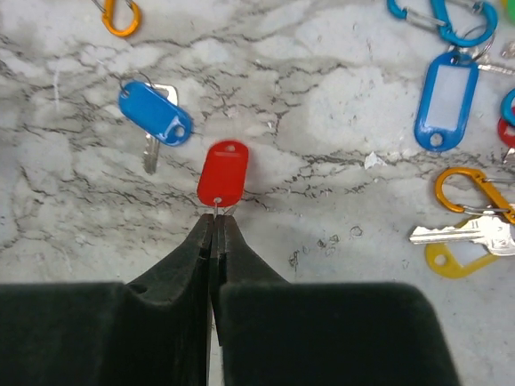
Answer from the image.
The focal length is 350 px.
**How wide does the red tag at (223, 176) measure?**
2 cm

**distance camera the blue clip at (478, 6)**
16 cm

**The blue tag at (440, 138) — real length?**
5 cm

**depth from camera for the blue tag at (440, 138)**
17 cm

**For the log: distance between the blue clip at (478, 6) and the orange clip at (107, 20)?**
19 cm

**For this image, determine the depth of the red tag at (223, 176).**
17 cm

